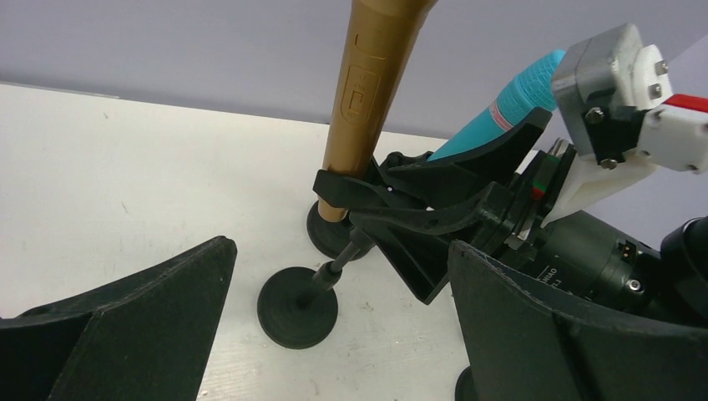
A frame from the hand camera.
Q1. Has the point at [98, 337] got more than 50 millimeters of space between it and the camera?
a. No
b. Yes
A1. b

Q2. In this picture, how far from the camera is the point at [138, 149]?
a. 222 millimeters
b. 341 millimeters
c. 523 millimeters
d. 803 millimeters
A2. c

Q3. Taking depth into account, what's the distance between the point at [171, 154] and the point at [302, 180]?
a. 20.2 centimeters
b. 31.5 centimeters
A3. a

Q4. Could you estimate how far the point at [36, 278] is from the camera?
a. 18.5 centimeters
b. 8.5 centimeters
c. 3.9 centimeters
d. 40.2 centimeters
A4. d

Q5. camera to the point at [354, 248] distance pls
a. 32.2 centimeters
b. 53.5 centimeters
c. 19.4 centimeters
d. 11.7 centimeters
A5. a

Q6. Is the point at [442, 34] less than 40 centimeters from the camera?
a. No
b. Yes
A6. a

